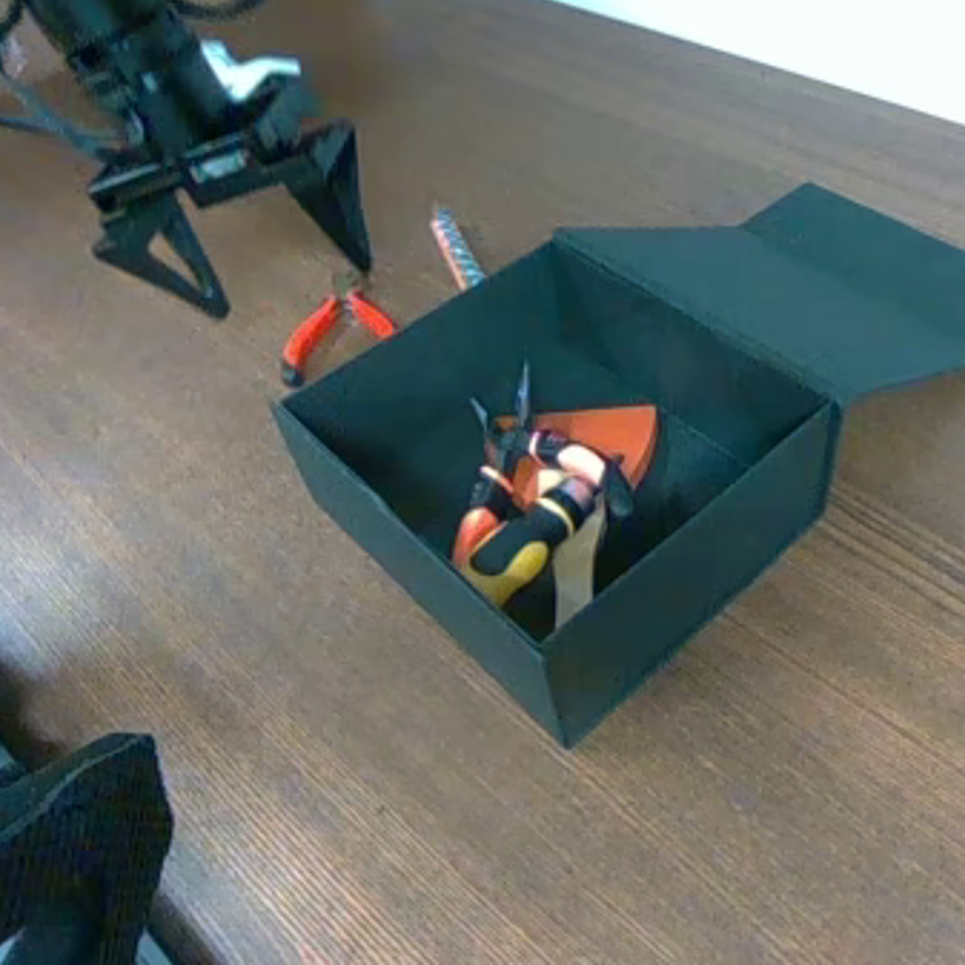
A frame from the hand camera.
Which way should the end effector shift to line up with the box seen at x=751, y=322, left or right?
Looks like right.
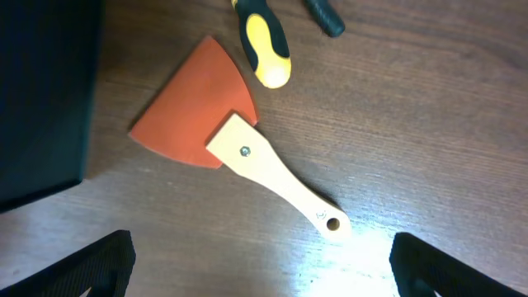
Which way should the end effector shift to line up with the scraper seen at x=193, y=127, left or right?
Looks like left.
